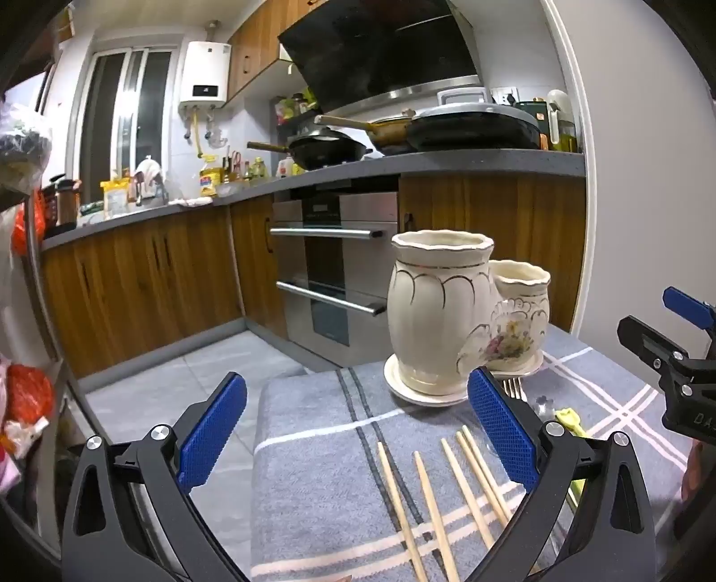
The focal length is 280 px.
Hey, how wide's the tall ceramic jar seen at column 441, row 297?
8.5 centimetres
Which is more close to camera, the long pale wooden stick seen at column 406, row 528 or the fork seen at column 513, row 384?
The long pale wooden stick
